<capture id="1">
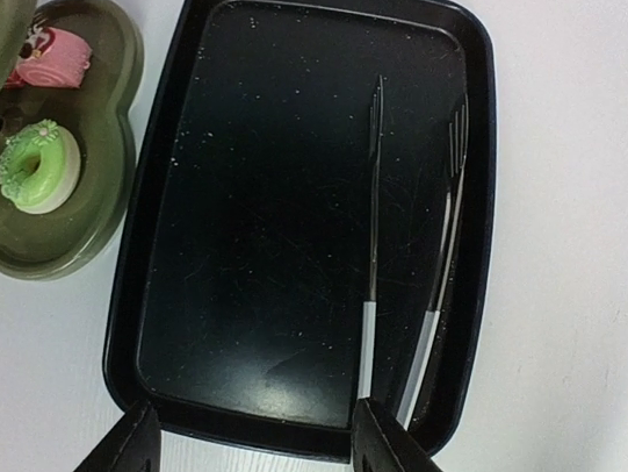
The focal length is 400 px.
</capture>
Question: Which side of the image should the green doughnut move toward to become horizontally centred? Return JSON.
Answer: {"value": "right"}

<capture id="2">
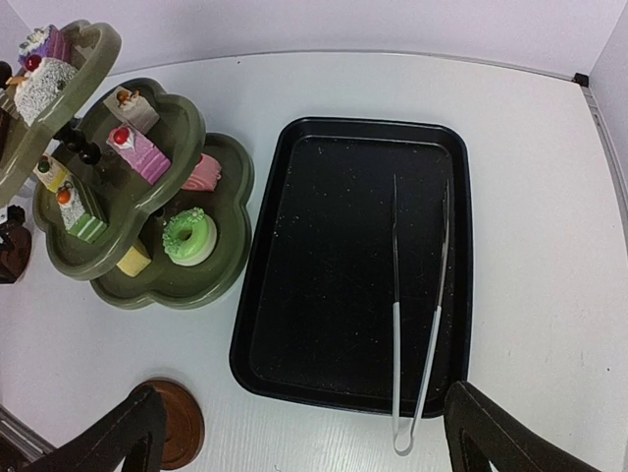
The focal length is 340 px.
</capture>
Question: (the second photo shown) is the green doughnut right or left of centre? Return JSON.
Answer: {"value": "left"}

